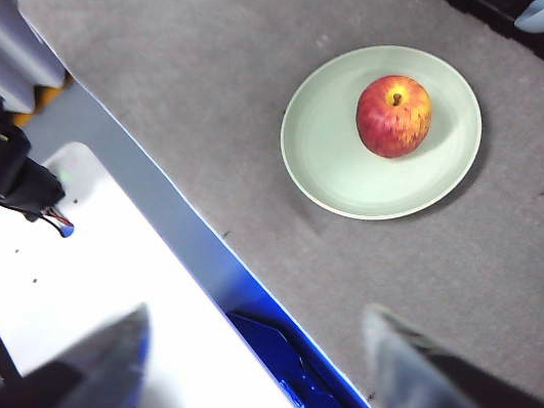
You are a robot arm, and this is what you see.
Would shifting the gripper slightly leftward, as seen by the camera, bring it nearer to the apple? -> No.
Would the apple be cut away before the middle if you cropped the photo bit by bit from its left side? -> No.
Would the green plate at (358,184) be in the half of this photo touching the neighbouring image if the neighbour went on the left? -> No.
